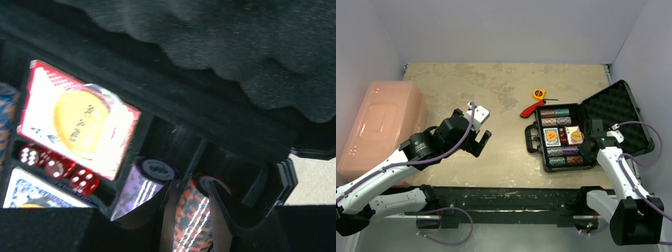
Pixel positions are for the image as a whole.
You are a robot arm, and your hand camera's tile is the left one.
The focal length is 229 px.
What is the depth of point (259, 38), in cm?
10.4
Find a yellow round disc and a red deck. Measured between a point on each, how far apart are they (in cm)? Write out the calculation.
Yellow round disc: at (80, 123), depth ≈ 17.0 cm
Red deck: at (40, 103), depth ≈ 18.0 cm
Gap across the image ≈ 4.1 cm
Depth gap = 18.0 - 17.0 = 1.0 cm
Distance = √(gap across the image² + depth gap²) = √(4.1² + 1.0²) = 4.2 cm
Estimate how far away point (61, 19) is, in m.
0.132
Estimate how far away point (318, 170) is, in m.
0.190
